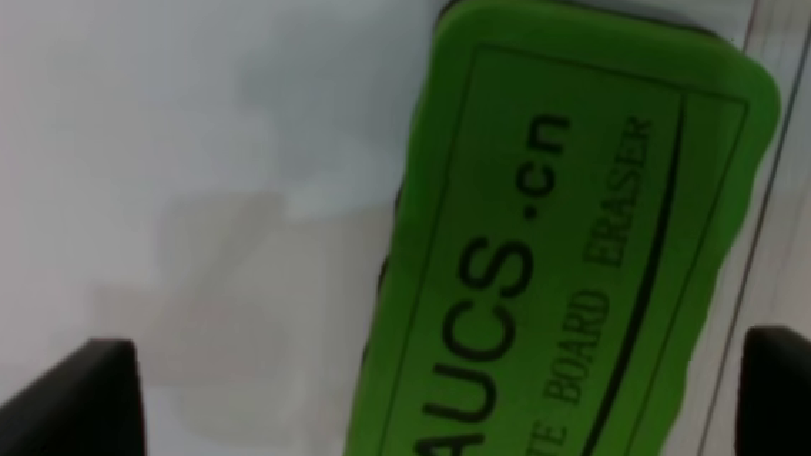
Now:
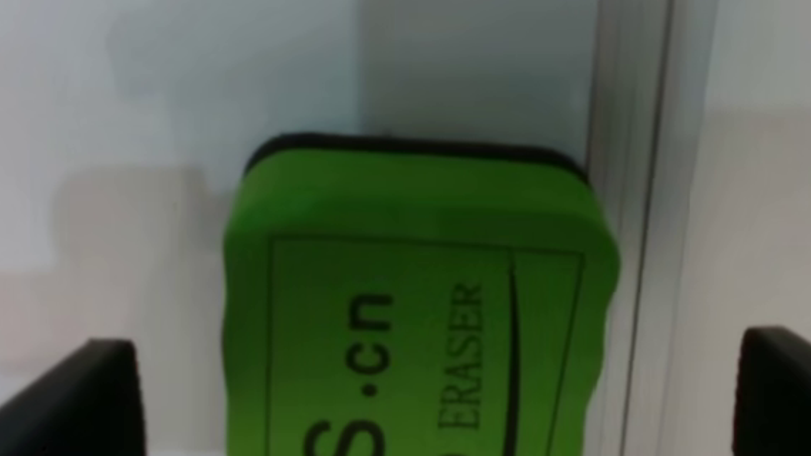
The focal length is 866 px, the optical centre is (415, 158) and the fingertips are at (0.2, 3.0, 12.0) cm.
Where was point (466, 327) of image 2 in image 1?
[630, 160]
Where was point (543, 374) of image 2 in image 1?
[691, 218]
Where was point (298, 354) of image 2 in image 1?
[475, 165]
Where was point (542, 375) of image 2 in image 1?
[689, 219]
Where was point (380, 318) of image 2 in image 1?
[555, 140]
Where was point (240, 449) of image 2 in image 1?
[401, 254]
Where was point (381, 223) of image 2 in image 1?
[573, 47]
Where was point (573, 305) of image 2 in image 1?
[731, 152]
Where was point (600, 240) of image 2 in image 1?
[767, 89]
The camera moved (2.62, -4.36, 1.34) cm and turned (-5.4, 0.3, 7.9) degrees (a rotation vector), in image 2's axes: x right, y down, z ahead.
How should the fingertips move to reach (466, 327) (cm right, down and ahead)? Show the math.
Same point in image 1: (630, 160)
Lens distortion: small
With the camera's turn undone = (630, 160) rotated by (5.4, -0.3, -7.9) degrees = (619, 49)
Shift in y = 49 - 327 = -278 px
Pixels from centre = 49 - 158 = -109 px
Depth = (focal length * move down - pixels from centre * move ahead) / shift = (866 * (-4.36) - (-109) * 1.34) / (-278) = (-3775.76 - (-146.06)) / (-278) = -3629.7 / (-278) = 13.1 cm
Right of the camera = (x - centre x) * depth / focal length = (466 - 415) * 13.1 / 866 = 0.8 cm
Down from the camera = (y - centre y) * depth / focal length = (327 - 158) * 13.1 / 866 = 2.6 cm
Offset = (right, down, depth) - fingertips = (0.8, 2.6, 13.1) - (0.2, 3.0, 12.0) = (0.6, -0.4, 1.1) cm
Would the fingertips close on that exact spot? maybe
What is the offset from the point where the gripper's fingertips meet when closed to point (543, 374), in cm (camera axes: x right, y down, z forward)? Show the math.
Same point in image 1: (691, 218)
Lens distortion: small
With the camera's turn undone = (691, 218) rotated by (5.4, -0.3, -7.9) degrees = (686, 98)
Shift in y = 98 - 374 = -276 px
Pixels from centre = 98 - 158 = -60 px
Depth = (focal length * move down - pixels from centre * move ahead) / shift = (866 * (-4.36) - (-60) * 1.34) / (-276) = (-3775.76 - (-80.4)) / (-276) = -3695.36 / (-276) = 13.4 cm
Right of the camera = (x - centre x) * depth / focal length = (543 - 415) * 13.4 / 866 = 2.0 cm
Down from the camera = (y - centre y) * depth / focal length = (374 - 158) * 13.4 / 866 = 3.3 cm
Offset = (right, down, depth) - fingertips = (2.0, 3.3, 13.4) - (0.2, 3.0, 12.0) = (1.8, 0.3, 1.4) cm
Would the fingertips close on that exact spot? maybe
